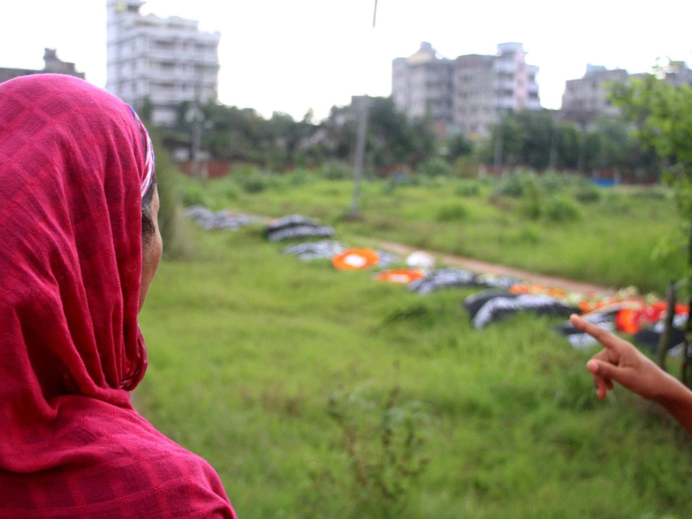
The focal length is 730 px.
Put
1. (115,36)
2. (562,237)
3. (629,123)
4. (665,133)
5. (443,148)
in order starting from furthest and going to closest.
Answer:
(443,148)
(562,237)
(115,36)
(629,123)
(665,133)

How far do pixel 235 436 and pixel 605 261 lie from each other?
829cm

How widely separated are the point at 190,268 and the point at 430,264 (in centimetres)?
378

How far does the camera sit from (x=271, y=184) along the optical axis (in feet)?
91.9

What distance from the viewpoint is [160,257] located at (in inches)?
46.1

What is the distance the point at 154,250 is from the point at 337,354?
4.74 metres

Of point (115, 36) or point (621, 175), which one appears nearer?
point (115, 36)

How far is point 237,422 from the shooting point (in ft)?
13.4

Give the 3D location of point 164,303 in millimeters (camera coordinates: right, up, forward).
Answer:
(-1885, -459, 7491)

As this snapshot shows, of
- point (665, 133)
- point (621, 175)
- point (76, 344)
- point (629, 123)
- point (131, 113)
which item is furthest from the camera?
point (621, 175)

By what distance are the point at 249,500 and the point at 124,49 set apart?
5.92m

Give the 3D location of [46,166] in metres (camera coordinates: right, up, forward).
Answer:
(-0.36, 0.11, 0.86)

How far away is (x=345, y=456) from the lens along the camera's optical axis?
3.51m

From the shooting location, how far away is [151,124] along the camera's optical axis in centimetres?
975

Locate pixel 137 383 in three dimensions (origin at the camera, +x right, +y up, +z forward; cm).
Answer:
(-34, -20, 117)

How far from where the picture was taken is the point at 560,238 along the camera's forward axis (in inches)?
541

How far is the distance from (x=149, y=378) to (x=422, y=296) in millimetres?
3729

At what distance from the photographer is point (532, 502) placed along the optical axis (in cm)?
338

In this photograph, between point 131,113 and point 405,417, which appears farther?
point 405,417

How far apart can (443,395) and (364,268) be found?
223 inches

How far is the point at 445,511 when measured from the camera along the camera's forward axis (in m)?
3.20

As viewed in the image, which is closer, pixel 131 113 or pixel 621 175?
pixel 131 113

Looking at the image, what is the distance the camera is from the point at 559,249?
12432mm
